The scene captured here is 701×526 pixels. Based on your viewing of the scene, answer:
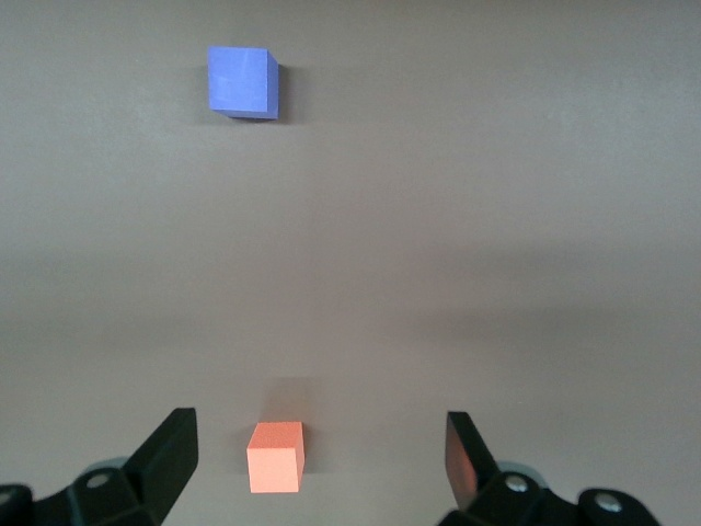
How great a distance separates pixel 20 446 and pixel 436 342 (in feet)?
1.916

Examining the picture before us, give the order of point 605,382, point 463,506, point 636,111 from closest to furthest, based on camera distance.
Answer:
point 463,506 < point 636,111 < point 605,382

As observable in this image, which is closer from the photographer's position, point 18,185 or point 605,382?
point 18,185

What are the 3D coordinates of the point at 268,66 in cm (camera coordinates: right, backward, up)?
(-8.5, -42.4, 20.0)

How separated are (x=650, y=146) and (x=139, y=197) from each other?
0.602 m

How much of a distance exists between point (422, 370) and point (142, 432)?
387 millimetres

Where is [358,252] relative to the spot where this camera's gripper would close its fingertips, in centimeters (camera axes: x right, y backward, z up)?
(1.7, -35.2, 7.4)

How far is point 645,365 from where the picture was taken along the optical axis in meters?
0.546

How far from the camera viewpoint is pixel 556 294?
52.6 cm

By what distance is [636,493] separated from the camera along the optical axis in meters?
0.589

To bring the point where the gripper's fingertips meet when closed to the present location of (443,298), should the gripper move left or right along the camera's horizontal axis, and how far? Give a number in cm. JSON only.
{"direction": "right", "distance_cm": 12.2}

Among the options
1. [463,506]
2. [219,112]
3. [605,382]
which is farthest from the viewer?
[605,382]

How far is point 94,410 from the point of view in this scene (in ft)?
1.855

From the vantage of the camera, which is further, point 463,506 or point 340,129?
point 340,129

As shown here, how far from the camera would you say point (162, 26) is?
1.517 feet

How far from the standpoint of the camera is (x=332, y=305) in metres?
0.531

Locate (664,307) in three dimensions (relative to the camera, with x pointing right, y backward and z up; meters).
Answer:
(0.392, -0.529, -0.054)

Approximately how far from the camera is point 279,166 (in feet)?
1.622

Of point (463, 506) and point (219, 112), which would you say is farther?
point (219, 112)

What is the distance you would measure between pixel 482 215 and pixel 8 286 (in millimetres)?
594

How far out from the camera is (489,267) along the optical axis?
51.9 centimetres

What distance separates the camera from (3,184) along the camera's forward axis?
50.0 centimetres

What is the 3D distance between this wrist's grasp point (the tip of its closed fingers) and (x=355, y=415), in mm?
426

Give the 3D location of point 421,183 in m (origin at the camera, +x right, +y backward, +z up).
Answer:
(0.080, -0.498, 0.095)

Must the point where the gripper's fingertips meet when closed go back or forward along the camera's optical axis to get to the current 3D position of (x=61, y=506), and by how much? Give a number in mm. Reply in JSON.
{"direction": "back", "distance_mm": 62}

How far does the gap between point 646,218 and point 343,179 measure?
0.368 m
